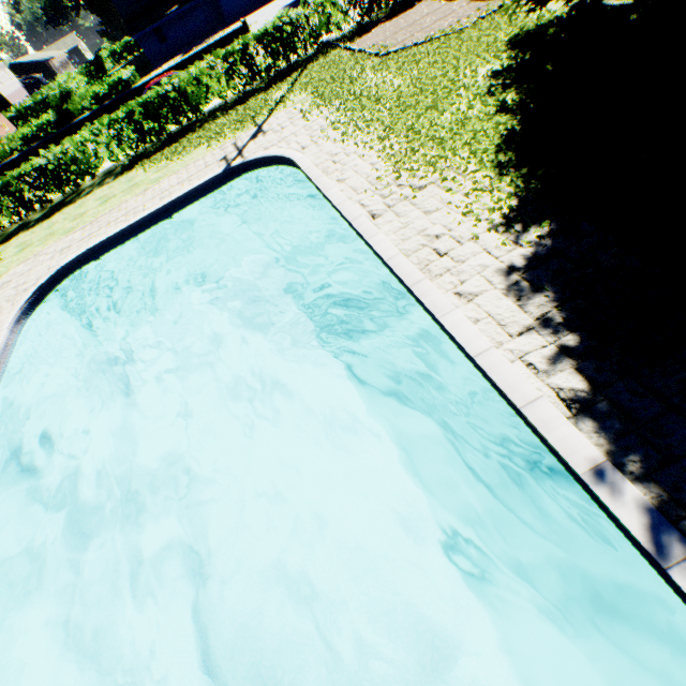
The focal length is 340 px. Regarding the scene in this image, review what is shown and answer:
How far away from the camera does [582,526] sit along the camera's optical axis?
4145mm

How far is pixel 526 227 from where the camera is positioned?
5.44m

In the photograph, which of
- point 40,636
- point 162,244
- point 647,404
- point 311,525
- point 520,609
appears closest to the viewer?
point 647,404

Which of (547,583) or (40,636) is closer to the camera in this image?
(547,583)

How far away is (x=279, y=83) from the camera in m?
15.6

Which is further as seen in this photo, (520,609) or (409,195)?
(409,195)

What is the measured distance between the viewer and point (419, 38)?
12625 millimetres

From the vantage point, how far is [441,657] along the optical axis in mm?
4609

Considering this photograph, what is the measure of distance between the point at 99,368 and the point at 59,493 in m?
4.94

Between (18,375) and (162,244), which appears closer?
(18,375)

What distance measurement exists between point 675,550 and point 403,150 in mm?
8424

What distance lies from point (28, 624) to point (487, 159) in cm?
1321

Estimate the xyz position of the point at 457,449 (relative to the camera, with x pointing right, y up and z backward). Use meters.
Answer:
(2.06, -1.93, -6.20)

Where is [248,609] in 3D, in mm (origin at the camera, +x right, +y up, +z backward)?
(-1610, -4520, -5820)

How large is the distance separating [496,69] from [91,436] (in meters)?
15.3

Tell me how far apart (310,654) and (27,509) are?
7.54 metres

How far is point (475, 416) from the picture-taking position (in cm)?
625

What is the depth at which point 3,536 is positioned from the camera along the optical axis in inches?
290

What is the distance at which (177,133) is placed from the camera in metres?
16.4

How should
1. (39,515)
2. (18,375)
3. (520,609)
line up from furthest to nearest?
(18,375) > (39,515) > (520,609)

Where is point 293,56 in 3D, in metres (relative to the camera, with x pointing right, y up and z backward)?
(-2.35, 13.54, -16.20)

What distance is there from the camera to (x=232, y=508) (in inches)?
279

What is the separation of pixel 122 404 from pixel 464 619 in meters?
10.6
